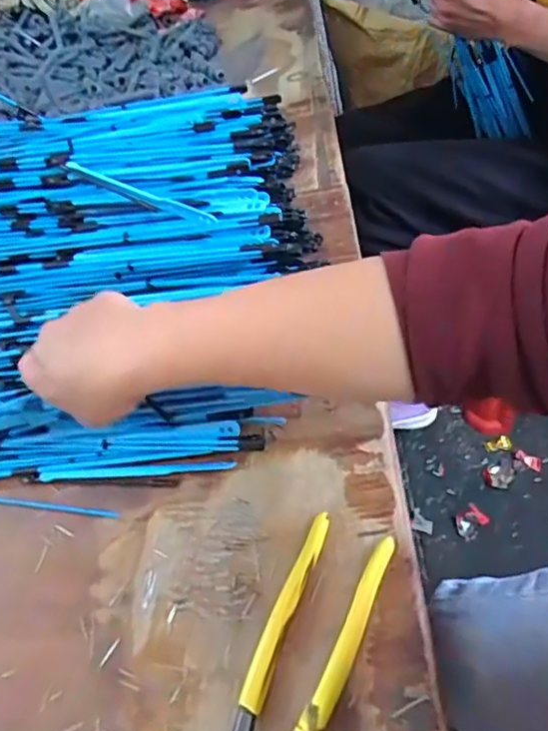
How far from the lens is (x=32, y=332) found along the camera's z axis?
1.494 feet

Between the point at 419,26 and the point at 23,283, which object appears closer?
the point at 23,283

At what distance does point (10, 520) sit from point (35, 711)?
4.99 inches

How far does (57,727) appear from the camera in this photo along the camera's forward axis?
1.153 feet

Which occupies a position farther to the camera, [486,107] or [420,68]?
[420,68]

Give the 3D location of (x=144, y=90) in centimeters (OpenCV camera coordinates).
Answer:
(-18.4, -39.1, 77.9)

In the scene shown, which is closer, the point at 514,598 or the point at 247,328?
the point at 247,328

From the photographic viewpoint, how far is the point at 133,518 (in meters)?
0.41

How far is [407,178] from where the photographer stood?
74.7 cm

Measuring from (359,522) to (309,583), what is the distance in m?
0.05

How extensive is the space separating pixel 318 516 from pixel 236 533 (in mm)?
57

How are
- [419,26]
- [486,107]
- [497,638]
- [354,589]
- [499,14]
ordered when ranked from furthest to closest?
1. [419,26]
2. [486,107]
3. [499,14]
4. [497,638]
5. [354,589]

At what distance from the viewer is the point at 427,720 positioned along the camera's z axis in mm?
304

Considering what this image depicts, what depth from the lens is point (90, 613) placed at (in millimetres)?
384

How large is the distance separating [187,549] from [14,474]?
15.4cm

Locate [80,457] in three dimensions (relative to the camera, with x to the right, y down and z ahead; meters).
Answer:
(-0.138, 0.063, 0.441)

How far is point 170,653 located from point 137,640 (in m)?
0.02

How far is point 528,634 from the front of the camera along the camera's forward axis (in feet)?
1.41

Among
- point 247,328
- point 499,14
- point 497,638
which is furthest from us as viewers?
point 499,14

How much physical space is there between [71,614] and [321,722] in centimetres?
16.9

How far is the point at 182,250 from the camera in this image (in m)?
0.43

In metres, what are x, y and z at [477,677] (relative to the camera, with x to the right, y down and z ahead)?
(0.146, 0.218, 0.430)

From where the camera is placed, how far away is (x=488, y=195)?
2.395 feet
